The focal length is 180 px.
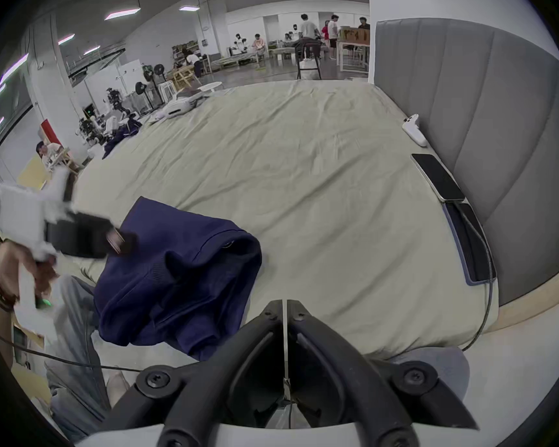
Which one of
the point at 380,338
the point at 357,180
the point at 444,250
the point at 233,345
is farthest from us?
the point at 357,180

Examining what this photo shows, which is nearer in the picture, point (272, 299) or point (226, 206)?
point (272, 299)

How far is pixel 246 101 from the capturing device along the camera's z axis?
641 millimetres

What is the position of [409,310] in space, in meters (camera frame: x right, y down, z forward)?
(0.163, 0.110, 0.176)

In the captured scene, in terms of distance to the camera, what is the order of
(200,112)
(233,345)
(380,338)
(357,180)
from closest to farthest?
1. (233,345)
2. (380,338)
3. (357,180)
4. (200,112)

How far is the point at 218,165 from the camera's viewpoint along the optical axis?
1.274ft

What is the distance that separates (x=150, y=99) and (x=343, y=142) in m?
5.322

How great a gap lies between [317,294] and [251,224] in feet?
0.467

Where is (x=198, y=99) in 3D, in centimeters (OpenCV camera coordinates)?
(-43.1, -64.7, 76.6)

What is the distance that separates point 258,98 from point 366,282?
75.9 cm

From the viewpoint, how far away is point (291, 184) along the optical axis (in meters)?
0.321

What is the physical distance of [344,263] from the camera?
0.228 m

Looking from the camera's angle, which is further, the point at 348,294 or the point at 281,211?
the point at 281,211

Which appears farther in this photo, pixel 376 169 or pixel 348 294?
pixel 376 169

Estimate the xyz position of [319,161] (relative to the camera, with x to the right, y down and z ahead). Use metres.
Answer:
(0.080, -0.124, 0.348)

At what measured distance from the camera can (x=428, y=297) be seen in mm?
178

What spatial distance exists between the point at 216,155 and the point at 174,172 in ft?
0.382

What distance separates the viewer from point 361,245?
0.782 feet

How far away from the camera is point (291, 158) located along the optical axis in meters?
0.363

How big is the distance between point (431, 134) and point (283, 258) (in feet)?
1.647

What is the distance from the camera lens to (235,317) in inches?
7.94

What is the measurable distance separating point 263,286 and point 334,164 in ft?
0.853

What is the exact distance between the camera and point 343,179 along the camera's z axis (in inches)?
12.30
